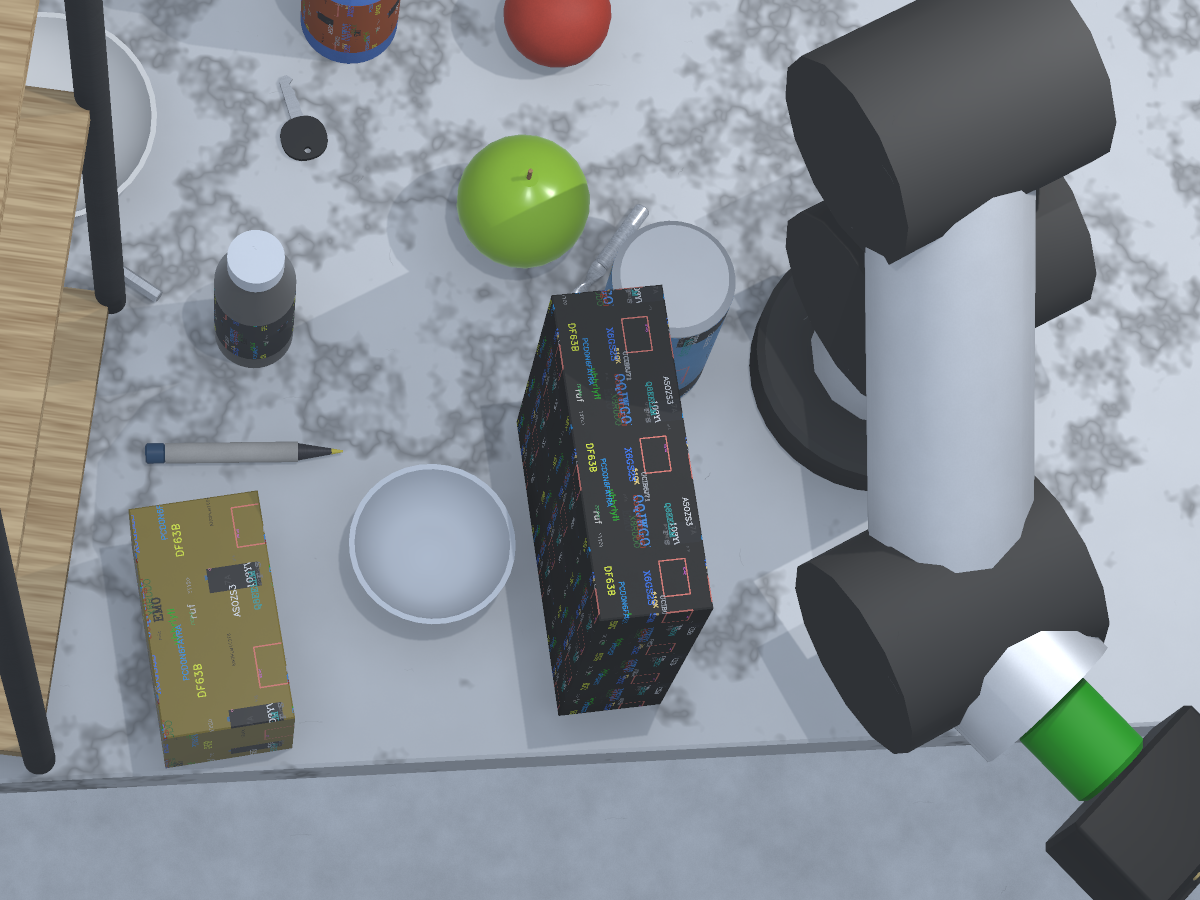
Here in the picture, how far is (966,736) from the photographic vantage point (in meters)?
1.636

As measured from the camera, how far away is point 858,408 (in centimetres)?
177.5

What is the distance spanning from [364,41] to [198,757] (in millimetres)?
419

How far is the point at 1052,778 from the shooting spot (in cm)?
274.3

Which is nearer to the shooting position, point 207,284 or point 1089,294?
point 1089,294

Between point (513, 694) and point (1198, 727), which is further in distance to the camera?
point (513, 694)

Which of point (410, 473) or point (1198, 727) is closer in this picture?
point (1198, 727)

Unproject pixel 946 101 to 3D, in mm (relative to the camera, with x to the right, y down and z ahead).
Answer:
(161, -162, 1506)

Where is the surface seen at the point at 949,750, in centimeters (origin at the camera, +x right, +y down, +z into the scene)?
(29.6, 25.4, 274.0)

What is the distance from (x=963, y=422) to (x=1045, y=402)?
277 millimetres

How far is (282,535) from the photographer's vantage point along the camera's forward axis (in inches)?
69.48

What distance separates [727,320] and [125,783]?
42.4cm

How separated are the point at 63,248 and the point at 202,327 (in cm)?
29.2

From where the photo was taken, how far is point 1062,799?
273.8 centimetres

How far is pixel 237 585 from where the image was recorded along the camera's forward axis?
168.0 centimetres

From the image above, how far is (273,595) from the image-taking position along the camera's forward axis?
5.513 ft

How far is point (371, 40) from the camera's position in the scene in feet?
6.009

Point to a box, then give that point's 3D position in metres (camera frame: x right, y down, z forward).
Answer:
(612, 500), at (0.006, 0.025, 1.579)
